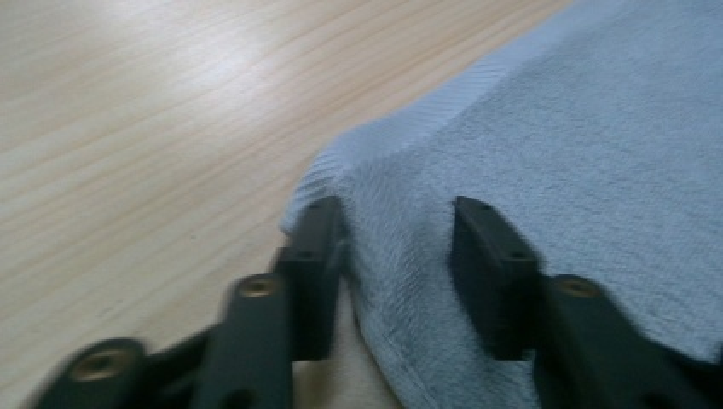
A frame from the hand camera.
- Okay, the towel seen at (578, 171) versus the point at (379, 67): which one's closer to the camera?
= towel seen at (578, 171)
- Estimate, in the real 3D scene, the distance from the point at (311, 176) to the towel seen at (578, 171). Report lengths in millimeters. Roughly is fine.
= 85
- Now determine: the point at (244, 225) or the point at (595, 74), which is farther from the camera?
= point at (595, 74)
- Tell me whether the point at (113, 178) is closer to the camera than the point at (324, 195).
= No
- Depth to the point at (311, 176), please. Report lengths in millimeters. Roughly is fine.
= 112
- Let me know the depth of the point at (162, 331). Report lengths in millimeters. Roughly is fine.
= 101
